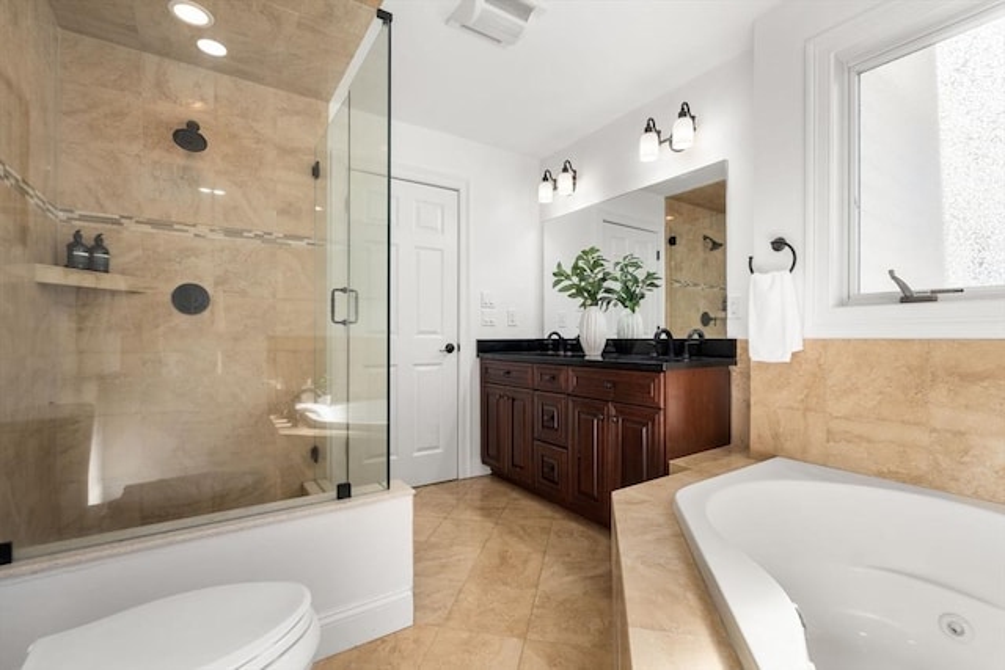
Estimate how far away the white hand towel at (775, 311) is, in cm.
169.6
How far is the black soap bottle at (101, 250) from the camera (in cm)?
171.7
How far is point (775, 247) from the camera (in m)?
1.750
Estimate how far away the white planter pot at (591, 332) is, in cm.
256.6
